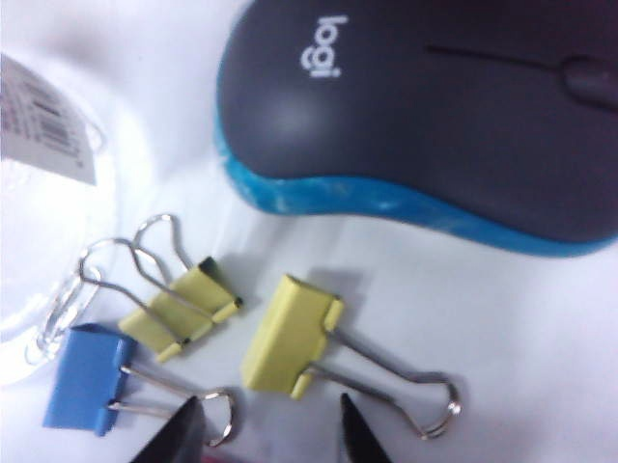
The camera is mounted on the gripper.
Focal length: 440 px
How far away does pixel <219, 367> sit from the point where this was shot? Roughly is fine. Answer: 12 cm
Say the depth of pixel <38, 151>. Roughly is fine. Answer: 10 cm
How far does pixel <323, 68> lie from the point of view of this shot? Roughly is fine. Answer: 8 cm
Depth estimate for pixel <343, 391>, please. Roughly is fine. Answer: 11 cm
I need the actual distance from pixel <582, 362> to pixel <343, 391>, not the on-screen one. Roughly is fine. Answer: 5 cm
